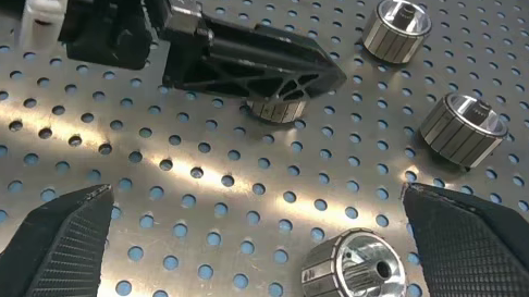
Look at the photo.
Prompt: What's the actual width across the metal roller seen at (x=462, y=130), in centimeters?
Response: I'd say 3.7 cm.

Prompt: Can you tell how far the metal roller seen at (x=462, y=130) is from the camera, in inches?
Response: The camera is 8.8 in from the metal roller seen at (x=462, y=130).

